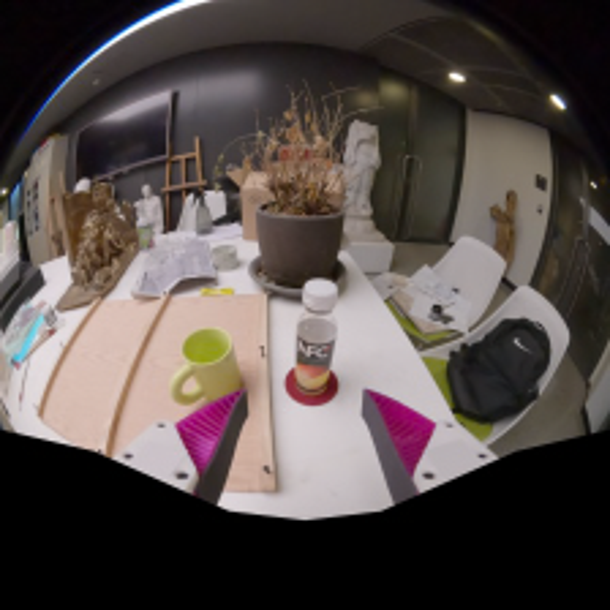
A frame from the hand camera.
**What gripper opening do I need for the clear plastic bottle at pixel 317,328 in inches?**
2.0

